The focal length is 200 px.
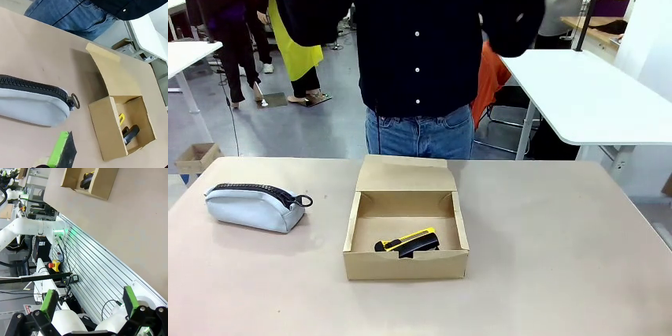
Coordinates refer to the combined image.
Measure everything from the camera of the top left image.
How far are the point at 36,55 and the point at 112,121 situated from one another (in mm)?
285

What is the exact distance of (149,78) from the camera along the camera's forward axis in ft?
3.69

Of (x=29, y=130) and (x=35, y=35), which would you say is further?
(x=35, y=35)

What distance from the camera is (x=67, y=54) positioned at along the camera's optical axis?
655mm

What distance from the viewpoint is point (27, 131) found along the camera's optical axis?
0.44 metres

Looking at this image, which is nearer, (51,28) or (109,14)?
(51,28)

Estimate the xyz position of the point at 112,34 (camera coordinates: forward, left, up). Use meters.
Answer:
(2.504, -0.359, 0.629)

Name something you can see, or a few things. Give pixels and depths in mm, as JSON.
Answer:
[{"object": "box", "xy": [105, 130], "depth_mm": 588}]

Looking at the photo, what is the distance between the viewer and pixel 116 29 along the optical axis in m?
2.42

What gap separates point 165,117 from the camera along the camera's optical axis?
108.7cm

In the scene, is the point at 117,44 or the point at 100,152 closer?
the point at 100,152

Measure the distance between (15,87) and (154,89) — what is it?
0.91 metres

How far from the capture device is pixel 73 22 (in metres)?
0.80

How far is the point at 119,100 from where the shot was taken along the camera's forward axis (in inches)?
28.66

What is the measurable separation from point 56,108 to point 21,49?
0.633 feet

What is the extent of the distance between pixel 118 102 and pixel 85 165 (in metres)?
0.30

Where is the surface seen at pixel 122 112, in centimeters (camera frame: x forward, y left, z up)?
(76.8, -14.8, -11.2)

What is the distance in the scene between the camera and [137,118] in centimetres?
77.4
